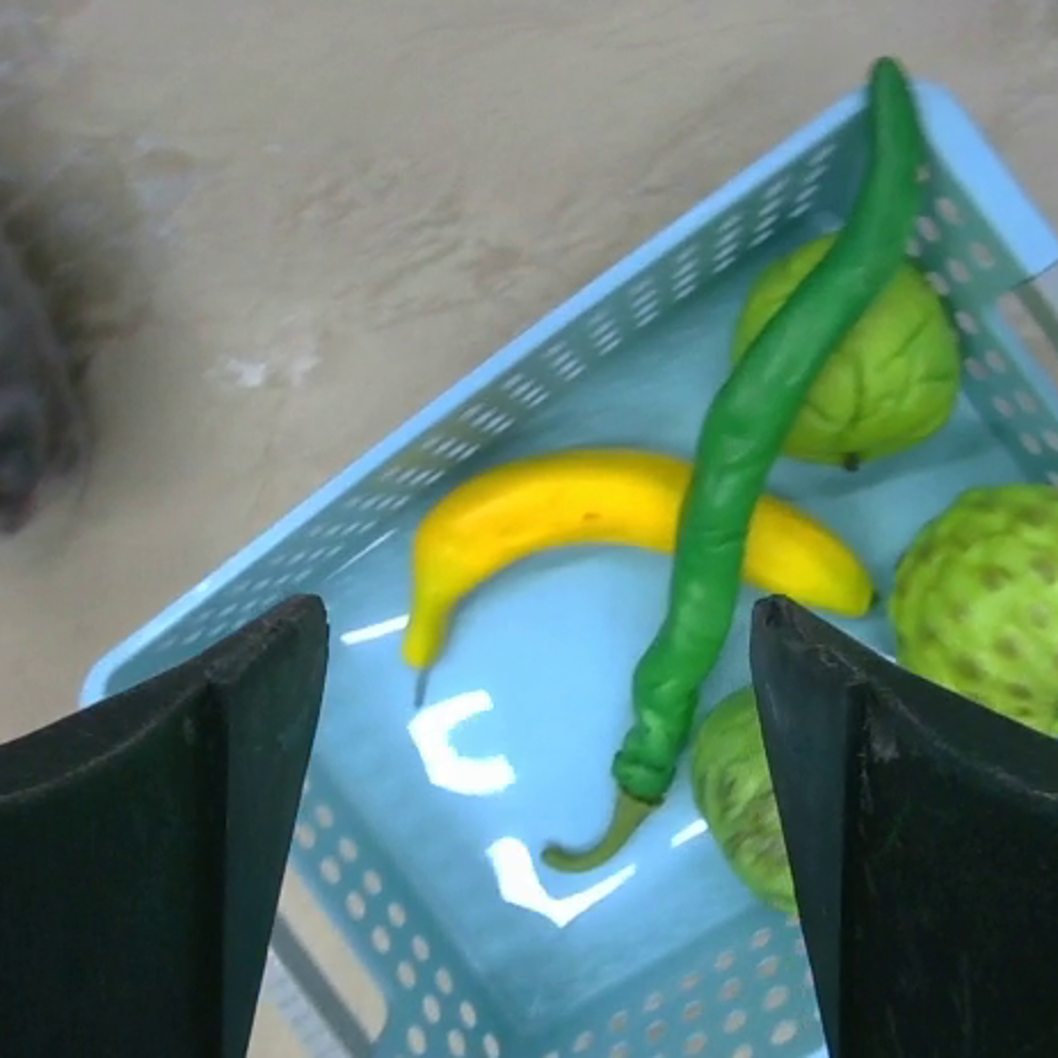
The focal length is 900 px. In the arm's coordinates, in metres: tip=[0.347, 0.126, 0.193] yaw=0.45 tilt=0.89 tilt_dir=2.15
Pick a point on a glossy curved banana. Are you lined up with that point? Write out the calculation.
Glossy curved banana: at (579, 497)
Spot straight below the gripper: (618, 558)
Offset right in the picture ≈ -0.009 m
Offset up in the picture ≈ 0.022 m
Picture right, in the arm's axes = (cos(yaw), sin(yaw)) = (cos(0.45), sin(0.45)) = (0.900, 0.435)
Picture up, in the arm's axes = (-sin(yaw), cos(yaw)) = (-0.435, 0.900)
Move = offset right · picture right + offset up · picture up = -0.009 · (0.900, 0.435) + 0.022 · (-0.435, 0.900) = (-0.018, 0.016) m
Goal = tip + move = (0.347, 0.126) + (-0.018, 0.016) = (0.329, 0.142) m
Distance to move = √((-0.018)² + 0.016²) = 0.024 m
Lined up (within 0.02 m)? 0.024 ≥ 0.02, so no
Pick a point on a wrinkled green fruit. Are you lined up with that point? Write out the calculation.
Wrinkled green fruit: at (1036, 606)
Spot straight below the gripper: (618, 558)
Offset right in the picture ≈ 0.116 m
Offset up in the picture ≈ -0.008 m
Picture right, in the arm's axes = (cos(yaw), sin(yaw)) = (cos(0.45), sin(0.45)) = (0.900, 0.435)
Picture up, in the arm's axes = (-sin(yaw), cos(yaw)) = (-0.435, 0.900)
Move = offset right · picture right + offset up · picture up = 0.116 · (0.900, 0.435) + (-0.008) · (-0.435, 0.900) = (0.108, 0.043) m
Goal = tip + move = (0.347, 0.126) + (0.108, 0.043) = (0.455, 0.169) m
Distance to move = √(0.108² + 0.043²) = 0.116 m
Lined up (within 0.02 m)? 0.116 ≥ 0.02, so no
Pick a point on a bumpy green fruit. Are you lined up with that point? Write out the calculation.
Bumpy green fruit: at (730, 766)
Spot straight below the gripper: (618, 558)
Offset right in the picture ≈ 0.036 m
Offset up in the picture ≈ -0.059 m
Picture right, in the arm's axes = (cos(yaw), sin(yaw)) = (cos(0.45), sin(0.45)) = (0.900, 0.435)
Picture up, in the arm's axes = (-sin(yaw), cos(yaw)) = (-0.435, 0.900)
Move = offset right · picture right + offset up · picture up = 0.036 · (0.900, 0.435) + (-0.059) · (-0.435, 0.900) = (0.058, -0.037) m
Goal = tip + move = (0.347, 0.126) + (0.058, -0.037) = (0.405, 0.089) m
Distance to move = √(0.058² + (-0.037)²) = 0.069 m
Lined up (within 0.02 m)? 0.069 ≥ 0.02, so no
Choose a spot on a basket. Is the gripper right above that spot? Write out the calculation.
Basket: at (497, 956)
Spot straight below the gripper: (618, 558)
Offset right in the picture ≈ -0.047 m
Offset up in the picture ≈ -0.150 m
Picture right, in the arm's axes = (cos(yaw), sin(yaw)) = (cos(0.45), sin(0.45)) = (0.900, 0.435)
Picture up, in the arm's axes = (-sin(yaw), cos(yaw)) = (-0.435, 0.900)
Move = offset right · picture right + offset up · picture up = -0.047 · (0.900, 0.435) + (-0.150) · (-0.435, 0.900) = (0.023, -0.155) m
Goal = tip + move = (0.347, 0.126) + (0.023, -0.155) = (0.370, -0.029) m
Distance to move = √(0.023² + (-0.155)²) = 0.157 m
Lined up (within 0.02 m)? 0.157 ≥ 0.02, so no
